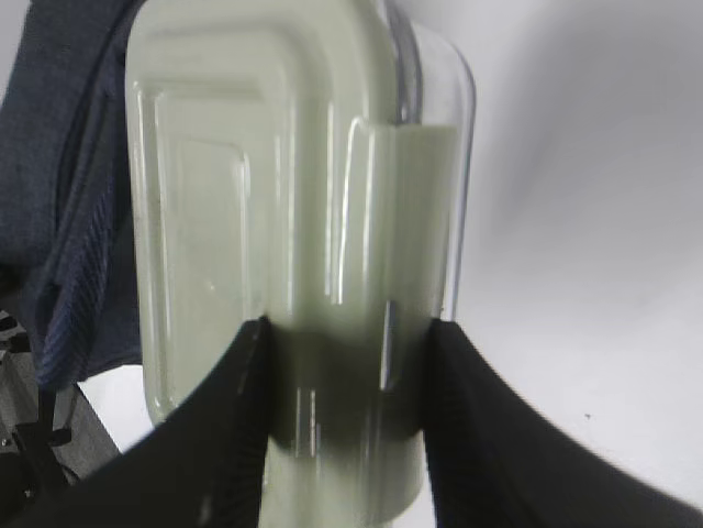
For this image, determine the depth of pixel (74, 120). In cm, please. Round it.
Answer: 25
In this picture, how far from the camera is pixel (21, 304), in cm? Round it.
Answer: 31
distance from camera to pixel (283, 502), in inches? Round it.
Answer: 4
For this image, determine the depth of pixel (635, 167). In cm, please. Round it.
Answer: 28
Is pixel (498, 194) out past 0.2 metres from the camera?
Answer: Yes.
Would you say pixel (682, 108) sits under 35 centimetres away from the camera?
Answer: Yes.
